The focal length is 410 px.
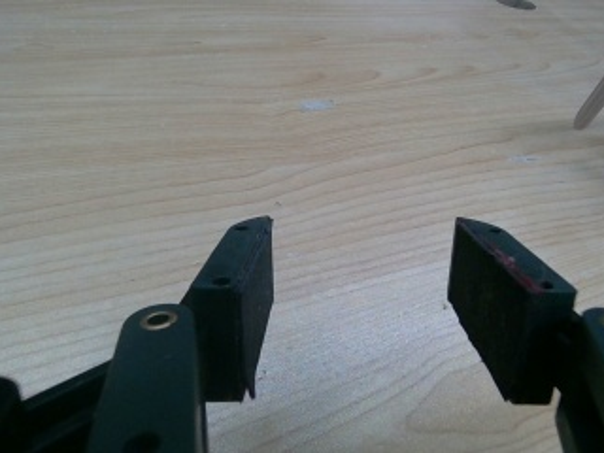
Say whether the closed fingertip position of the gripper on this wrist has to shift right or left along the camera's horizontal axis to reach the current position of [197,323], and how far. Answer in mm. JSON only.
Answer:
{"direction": "left", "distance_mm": 34}

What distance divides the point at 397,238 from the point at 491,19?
0.350m

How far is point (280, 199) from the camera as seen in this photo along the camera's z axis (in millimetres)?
190

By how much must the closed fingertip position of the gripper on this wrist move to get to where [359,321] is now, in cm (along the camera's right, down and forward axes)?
(0.5, 2.7, 3.5)

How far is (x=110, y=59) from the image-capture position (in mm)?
267

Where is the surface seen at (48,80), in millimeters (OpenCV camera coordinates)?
(-146, -85, 243)

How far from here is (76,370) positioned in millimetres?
128

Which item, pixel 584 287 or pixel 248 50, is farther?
pixel 248 50

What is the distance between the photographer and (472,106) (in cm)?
27.2

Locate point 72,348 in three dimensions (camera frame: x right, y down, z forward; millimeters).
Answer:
(-72, 39, 133)

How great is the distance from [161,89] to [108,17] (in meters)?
0.114

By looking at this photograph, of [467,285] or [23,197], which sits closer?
[467,285]

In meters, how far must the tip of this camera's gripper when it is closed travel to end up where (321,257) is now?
0.055

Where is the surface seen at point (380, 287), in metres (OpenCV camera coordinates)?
(0.031, 0.024, 0.159)

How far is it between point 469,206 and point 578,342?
0.473ft

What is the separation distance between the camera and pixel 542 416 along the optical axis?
0.420ft

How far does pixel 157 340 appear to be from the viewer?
0.063 metres

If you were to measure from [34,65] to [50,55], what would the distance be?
0.015 meters

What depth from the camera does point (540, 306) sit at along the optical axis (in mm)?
67

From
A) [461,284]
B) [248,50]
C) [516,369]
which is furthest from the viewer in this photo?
[248,50]

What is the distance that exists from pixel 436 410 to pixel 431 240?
0.075 metres

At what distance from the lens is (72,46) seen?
275 millimetres

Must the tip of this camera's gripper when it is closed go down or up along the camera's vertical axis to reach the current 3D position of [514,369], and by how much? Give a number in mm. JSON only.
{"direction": "down", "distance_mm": 18}

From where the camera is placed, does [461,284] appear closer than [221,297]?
No

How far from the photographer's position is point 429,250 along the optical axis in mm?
175

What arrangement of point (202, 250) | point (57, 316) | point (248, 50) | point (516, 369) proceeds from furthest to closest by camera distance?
point (248, 50) → point (202, 250) → point (57, 316) → point (516, 369)

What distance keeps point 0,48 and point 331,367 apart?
0.282 metres
